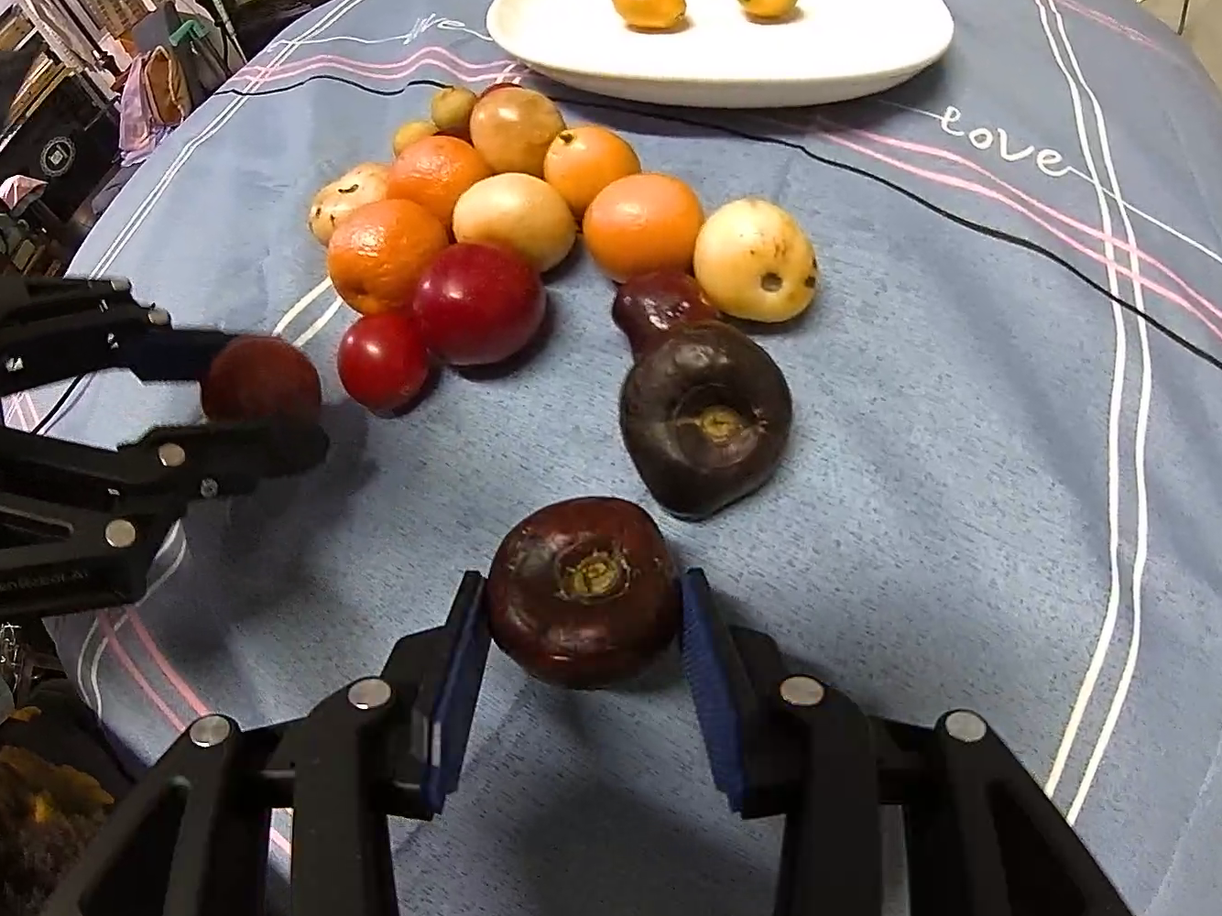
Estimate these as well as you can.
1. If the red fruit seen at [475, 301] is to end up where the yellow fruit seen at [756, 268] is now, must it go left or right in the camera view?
right
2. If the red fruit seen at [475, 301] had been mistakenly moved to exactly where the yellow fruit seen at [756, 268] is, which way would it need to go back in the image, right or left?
left
